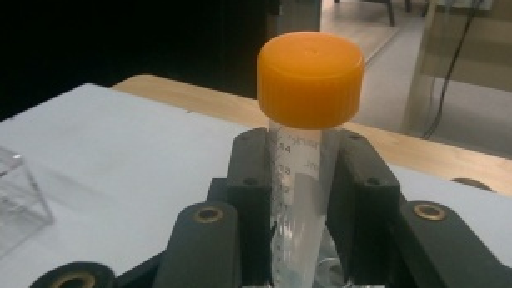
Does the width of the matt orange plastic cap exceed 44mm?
Nope.
